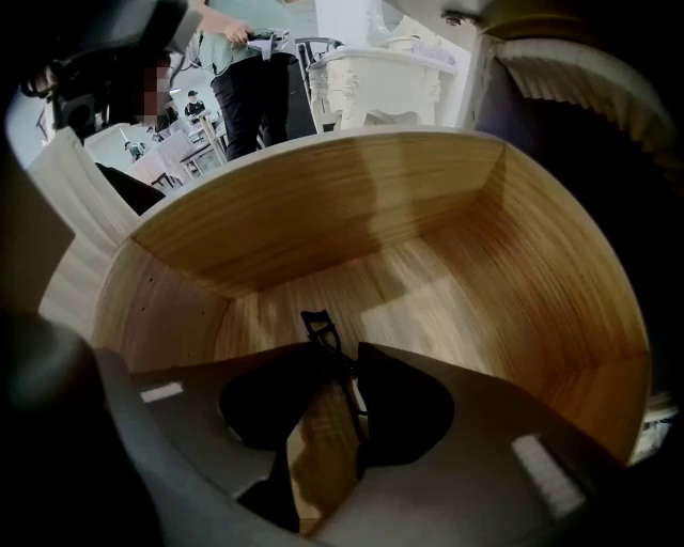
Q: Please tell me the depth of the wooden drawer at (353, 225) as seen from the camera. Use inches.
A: 4.4
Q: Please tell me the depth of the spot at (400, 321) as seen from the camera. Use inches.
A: 4.8
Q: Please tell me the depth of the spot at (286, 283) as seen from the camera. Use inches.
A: 5.6
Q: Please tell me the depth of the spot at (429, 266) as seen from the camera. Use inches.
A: 5.5
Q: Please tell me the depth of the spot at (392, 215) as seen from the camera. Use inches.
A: 4.5
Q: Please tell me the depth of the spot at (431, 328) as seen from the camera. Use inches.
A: 4.6
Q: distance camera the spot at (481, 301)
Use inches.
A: 4.7
